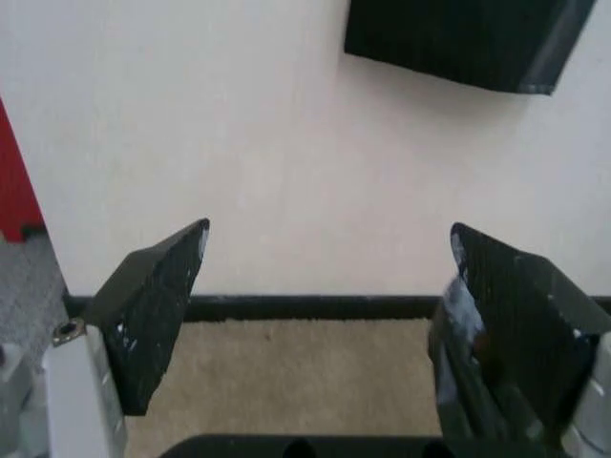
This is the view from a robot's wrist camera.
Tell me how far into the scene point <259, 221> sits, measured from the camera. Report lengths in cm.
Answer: 50.4 cm
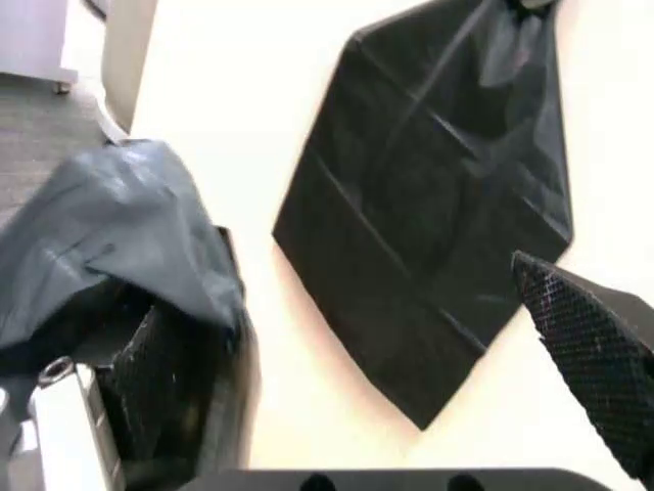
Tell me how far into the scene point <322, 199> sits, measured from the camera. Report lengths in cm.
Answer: 45.5 cm
